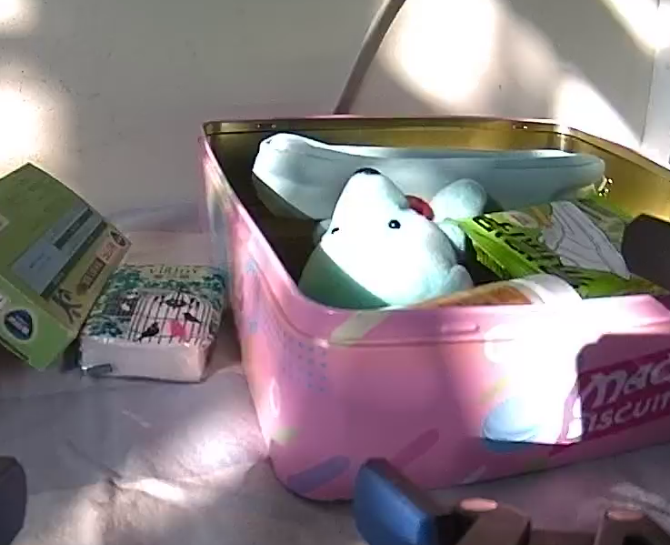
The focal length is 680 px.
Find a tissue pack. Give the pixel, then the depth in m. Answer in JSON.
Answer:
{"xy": [154, 319], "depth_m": 0.280}

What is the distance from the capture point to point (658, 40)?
62.4 centimetres

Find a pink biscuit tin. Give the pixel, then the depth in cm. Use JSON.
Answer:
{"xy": [432, 383], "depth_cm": 20.6}

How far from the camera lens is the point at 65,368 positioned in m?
0.276

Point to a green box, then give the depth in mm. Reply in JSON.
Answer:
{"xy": [21, 265], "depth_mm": 266}

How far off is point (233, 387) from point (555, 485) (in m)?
0.136

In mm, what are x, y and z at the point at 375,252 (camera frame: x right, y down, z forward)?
(18, -9, 291)

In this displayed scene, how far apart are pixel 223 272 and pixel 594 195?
9.27 inches

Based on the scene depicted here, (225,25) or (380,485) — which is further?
(225,25)

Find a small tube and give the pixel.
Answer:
[504, 295]

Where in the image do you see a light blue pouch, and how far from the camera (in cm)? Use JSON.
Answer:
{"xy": [432, 174], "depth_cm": 36.1}

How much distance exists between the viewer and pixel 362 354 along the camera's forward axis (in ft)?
0.644

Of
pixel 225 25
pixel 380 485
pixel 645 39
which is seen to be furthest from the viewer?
pixel 645 39

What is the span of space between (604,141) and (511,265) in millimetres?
243

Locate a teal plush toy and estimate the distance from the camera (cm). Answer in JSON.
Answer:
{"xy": [385, 265], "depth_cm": 28.6}

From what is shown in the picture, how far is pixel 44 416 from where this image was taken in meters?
0.245

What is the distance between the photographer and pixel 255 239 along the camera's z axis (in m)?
0.246

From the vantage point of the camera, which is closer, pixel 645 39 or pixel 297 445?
pixel 297 445

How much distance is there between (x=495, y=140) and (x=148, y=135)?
10.39 inches

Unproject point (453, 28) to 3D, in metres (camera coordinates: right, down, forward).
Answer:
(0.104, -0.200, 0.536)

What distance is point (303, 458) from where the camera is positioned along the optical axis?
21.6cm

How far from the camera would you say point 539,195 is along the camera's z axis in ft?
1.241

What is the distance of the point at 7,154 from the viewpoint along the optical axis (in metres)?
0.440
